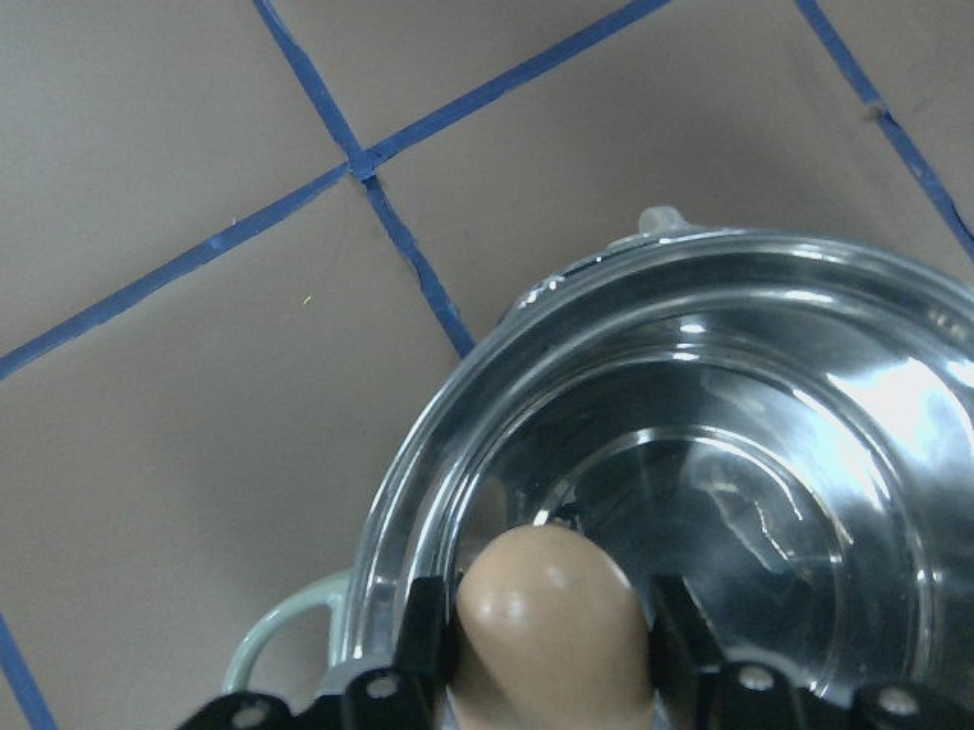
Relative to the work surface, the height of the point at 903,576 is 7 cm.
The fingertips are 16 cm off the work surface.
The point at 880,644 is 6 cm above the work surface.
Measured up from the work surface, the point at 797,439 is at 7 cm.
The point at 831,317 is 12 cm above the work surface.
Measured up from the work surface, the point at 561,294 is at 13 cm.
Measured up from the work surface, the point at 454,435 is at 12 cm.
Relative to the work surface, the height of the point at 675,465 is 5 cm.
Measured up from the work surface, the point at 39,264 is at 0 cm.
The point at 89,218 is 0 cm above the work surface.
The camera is 32 cm above the work surface.
